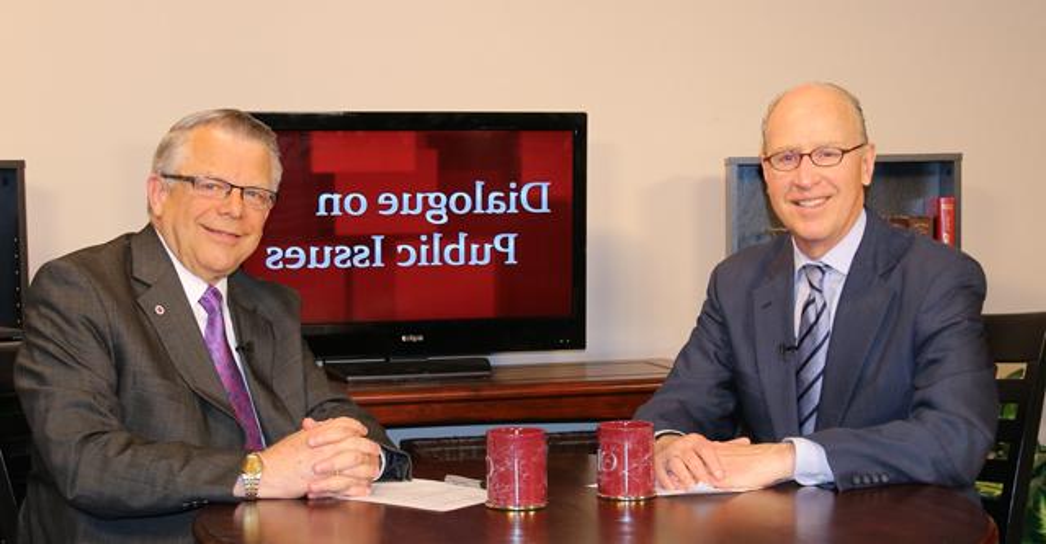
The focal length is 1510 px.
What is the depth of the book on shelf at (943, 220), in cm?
479.7
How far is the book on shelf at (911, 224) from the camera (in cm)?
477.3
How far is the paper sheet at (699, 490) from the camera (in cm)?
245.7
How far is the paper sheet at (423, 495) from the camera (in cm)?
245.9
